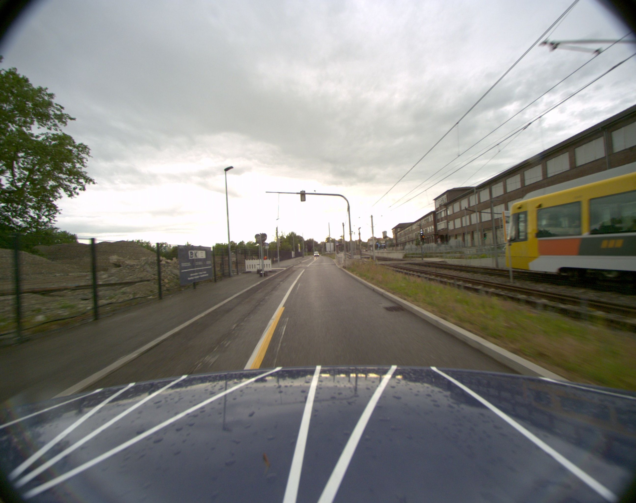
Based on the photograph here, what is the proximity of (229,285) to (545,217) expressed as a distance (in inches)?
621

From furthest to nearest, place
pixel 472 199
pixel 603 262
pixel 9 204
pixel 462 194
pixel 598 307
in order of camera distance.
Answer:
pixel 462 194 > pixel 472 199 > pixel 9 204 > pixel 603 262 > pixel 598 307

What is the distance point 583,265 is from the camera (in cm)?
741

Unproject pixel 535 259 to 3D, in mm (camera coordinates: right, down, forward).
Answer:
(8742, 208, 9018)

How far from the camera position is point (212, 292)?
398 inches

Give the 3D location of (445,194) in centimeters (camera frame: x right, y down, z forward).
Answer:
(4000, -1879, 7080)

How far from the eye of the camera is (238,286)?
38.1ft

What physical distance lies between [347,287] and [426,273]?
7966 mm

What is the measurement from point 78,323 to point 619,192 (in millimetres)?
15494

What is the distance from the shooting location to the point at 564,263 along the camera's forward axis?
7.98m

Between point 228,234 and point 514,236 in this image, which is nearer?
point 514,236

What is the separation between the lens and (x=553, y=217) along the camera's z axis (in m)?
10.3

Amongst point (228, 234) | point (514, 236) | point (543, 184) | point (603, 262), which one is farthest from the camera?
point (543, 184)

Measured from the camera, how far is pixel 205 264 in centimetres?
1201

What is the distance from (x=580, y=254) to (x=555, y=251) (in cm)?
79

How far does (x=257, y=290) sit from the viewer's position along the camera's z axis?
10397 mm

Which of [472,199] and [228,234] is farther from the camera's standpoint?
[472,199]

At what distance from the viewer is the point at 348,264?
62.0 feet

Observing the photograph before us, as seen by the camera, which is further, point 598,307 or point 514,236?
point 514,236

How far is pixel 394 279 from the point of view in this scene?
11.0 metres

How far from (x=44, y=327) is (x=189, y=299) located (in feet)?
11.9

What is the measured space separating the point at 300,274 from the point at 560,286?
13.6 meters

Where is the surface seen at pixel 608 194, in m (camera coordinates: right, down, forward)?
(8.71, -1.79, 6.72)
